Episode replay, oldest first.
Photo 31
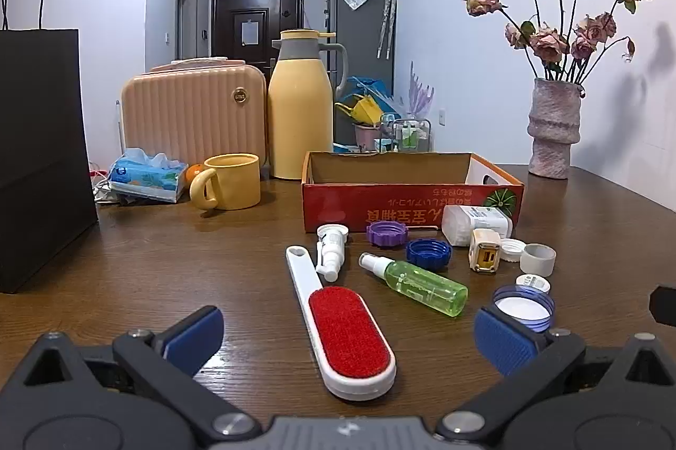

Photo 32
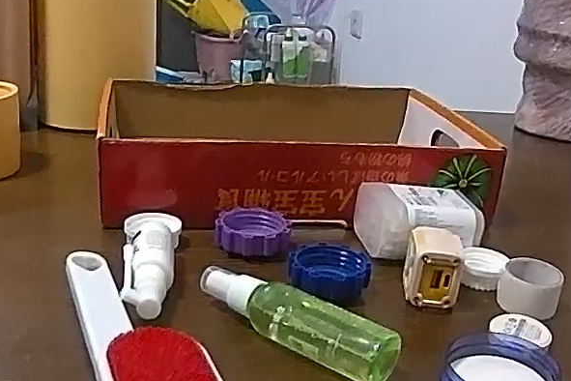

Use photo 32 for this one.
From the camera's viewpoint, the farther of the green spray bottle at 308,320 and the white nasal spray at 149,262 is the white nasal spray.
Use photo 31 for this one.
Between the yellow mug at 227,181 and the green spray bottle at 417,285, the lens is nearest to the green spray bottle.
